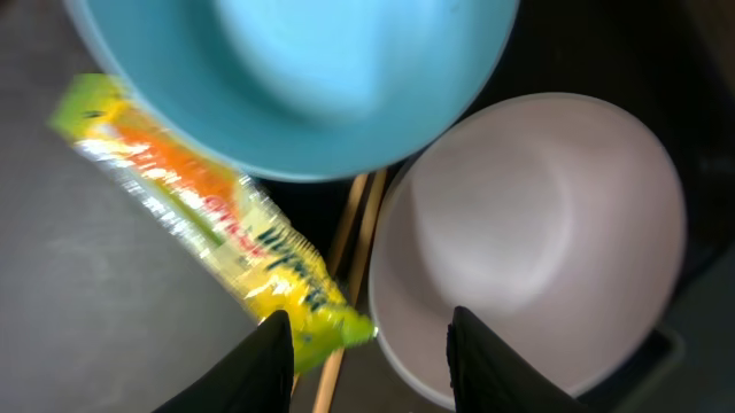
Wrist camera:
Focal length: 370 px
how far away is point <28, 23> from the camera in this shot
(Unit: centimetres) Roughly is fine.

13 centimetres

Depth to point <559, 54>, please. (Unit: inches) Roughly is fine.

6 inches

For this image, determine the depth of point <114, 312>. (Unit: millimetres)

158 millimetres

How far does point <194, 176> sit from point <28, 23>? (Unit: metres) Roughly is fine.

0.08 metres

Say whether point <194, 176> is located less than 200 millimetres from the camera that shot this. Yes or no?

yes

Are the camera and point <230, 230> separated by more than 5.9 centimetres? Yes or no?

yes

